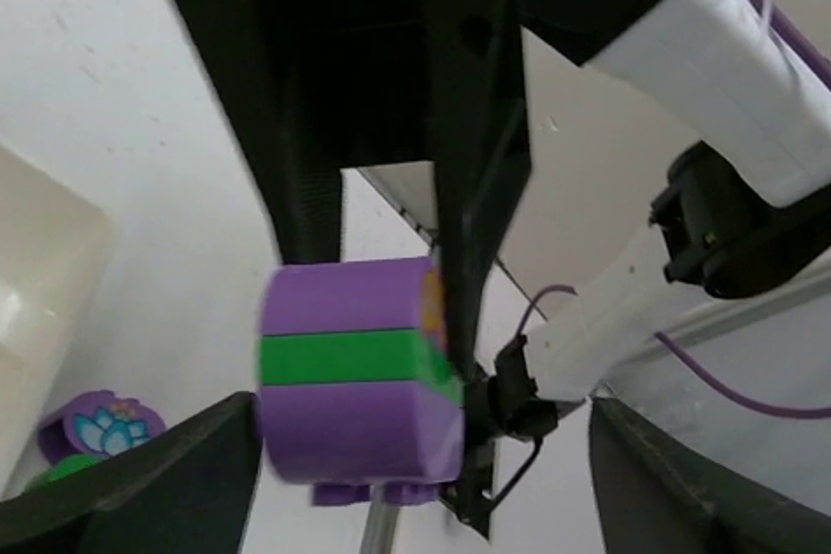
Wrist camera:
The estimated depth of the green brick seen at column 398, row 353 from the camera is 0.130 meters.
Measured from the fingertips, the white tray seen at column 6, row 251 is 0.348 meters away.
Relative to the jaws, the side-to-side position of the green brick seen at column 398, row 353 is 0.004 meters to the left.
